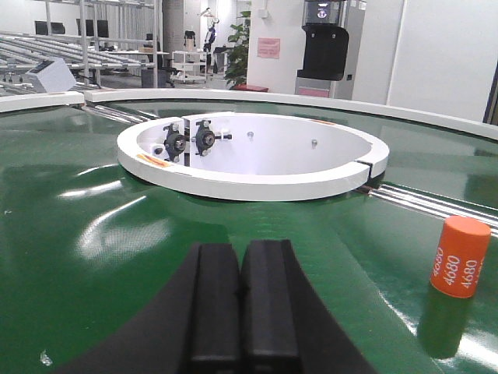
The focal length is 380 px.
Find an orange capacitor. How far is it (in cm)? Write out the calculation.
Position in the image: (465, 237)
Endpoints: (449, 294), (470, 218)
Size in the image = sqrt((470 - 449)^2 + (294 - 218)^2) = 79 px
Real size ≈ 8.5 cm
Distance = focal length * real size / size in the image = 380 * 8.5 / 79 = 40.9 cm
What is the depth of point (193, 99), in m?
1.582
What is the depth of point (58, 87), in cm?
164.3
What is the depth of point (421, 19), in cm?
312.4
